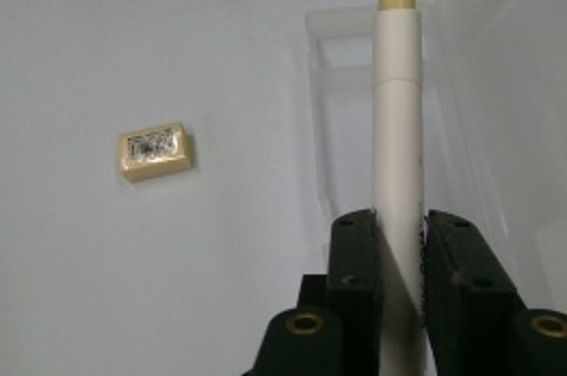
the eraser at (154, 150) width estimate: 1.3 inches
